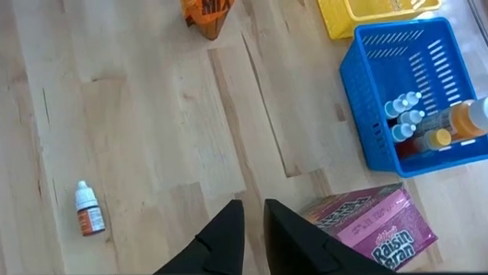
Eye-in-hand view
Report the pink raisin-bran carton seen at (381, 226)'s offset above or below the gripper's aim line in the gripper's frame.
Down by 43 millimetres
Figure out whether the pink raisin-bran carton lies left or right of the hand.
Right
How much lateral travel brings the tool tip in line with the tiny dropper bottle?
Left by 133 millimetres
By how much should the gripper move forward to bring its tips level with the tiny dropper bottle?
Approximately 131 millimetres
